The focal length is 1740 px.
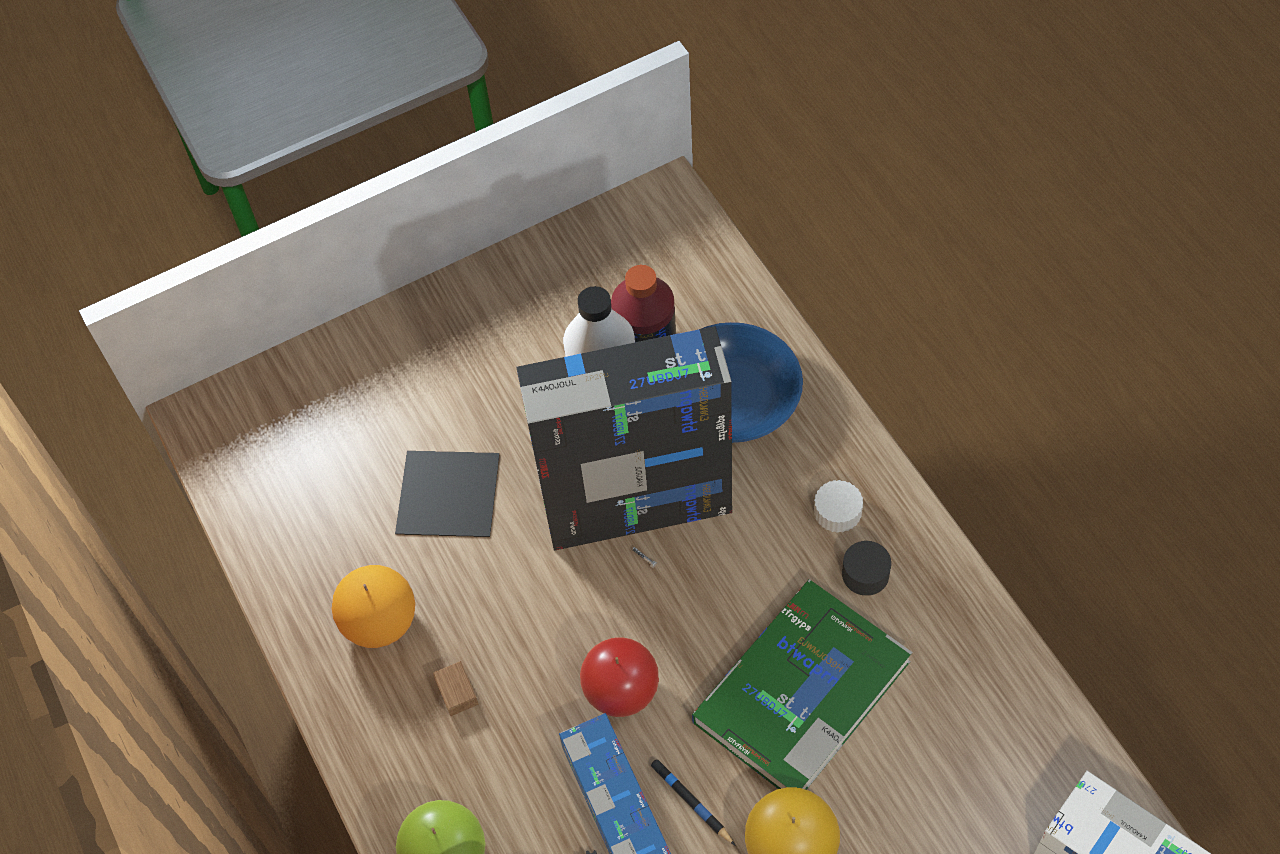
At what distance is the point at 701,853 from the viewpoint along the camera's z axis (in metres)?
1.510

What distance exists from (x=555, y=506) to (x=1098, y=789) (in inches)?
20.98

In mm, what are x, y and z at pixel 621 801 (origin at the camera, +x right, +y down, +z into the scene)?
(-16, 322, 1497)

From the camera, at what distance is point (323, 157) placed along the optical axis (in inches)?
117.72

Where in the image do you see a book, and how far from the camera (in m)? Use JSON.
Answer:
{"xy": [802, 688], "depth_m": 1.560}

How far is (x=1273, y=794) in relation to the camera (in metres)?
2.342

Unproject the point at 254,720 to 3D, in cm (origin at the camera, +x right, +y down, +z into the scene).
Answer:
(-54.7, 41.7, 246.8)

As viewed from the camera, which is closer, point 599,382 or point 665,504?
point 599,382

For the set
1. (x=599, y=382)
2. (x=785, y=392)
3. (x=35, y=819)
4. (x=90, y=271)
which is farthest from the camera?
(x=90, y=271)

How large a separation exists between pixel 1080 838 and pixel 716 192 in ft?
5.506

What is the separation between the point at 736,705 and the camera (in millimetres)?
1555

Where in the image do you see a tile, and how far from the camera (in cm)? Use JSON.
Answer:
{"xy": [447, 494], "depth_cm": 170.2}

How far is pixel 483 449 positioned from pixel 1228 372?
4.701 feet

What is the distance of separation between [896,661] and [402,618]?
45.0cm

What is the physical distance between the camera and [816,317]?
2772 mm

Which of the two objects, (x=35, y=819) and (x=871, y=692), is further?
(x=35, y=819)

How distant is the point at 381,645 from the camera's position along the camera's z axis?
159.5cm

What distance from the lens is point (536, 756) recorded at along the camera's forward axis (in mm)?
1562

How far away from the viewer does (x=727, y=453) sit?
1577mm
